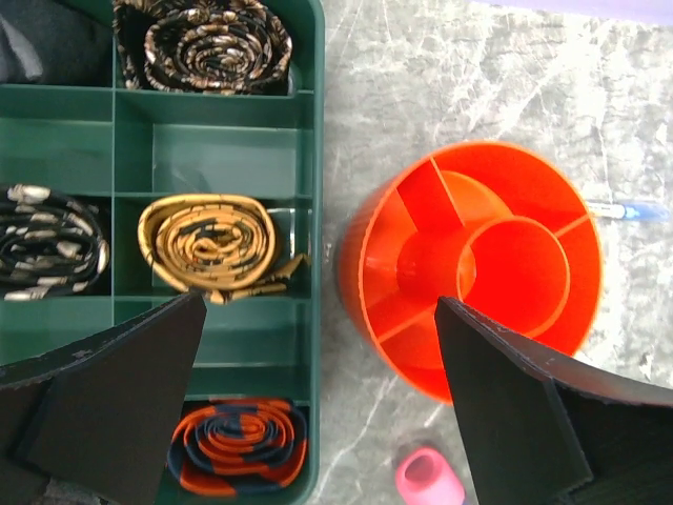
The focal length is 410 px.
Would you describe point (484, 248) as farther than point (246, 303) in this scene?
No

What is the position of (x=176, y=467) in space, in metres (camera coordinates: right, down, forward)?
(-0.092, 0.123, 0.235)

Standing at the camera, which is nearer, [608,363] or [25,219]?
[25,219]

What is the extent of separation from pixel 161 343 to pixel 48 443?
44 mm

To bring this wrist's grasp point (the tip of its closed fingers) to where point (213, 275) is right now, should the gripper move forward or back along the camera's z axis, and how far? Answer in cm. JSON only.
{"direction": "forward", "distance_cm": 9.1}

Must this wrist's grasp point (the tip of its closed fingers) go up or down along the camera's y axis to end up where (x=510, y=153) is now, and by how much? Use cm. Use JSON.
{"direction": "up", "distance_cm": 7.6}

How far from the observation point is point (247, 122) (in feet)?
0.965

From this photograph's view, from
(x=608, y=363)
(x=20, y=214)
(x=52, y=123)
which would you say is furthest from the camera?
(x=608, y=363)

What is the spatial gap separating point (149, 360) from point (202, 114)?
211 millimetres

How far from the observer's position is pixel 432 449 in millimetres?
305

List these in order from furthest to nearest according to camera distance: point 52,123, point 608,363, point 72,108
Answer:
point 608,363 > point 52,123 > point 72,108

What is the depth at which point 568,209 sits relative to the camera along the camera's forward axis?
0.810ft

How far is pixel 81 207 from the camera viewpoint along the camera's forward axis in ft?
0.748

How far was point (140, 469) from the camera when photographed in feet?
0.338

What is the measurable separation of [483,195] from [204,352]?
230 millimetres

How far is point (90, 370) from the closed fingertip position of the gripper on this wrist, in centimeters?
8.0

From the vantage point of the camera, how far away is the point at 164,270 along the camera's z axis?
225 millimetres

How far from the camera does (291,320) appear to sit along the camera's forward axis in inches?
12.27

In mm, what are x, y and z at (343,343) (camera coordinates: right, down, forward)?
(6, 68, 318)

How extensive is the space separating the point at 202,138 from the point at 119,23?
8.4 centimetres

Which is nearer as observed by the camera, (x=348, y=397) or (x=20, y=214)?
(x=20, y=214)

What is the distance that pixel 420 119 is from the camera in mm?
320

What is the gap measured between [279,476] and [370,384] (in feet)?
0.347

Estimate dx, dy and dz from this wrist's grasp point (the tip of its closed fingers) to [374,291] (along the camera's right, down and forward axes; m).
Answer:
(0.035, 0.009, 0.149)

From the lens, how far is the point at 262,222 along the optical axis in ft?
0.822

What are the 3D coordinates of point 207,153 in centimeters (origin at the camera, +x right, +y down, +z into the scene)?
(-9.3, -7.5, 30.1)

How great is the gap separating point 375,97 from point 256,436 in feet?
0.835
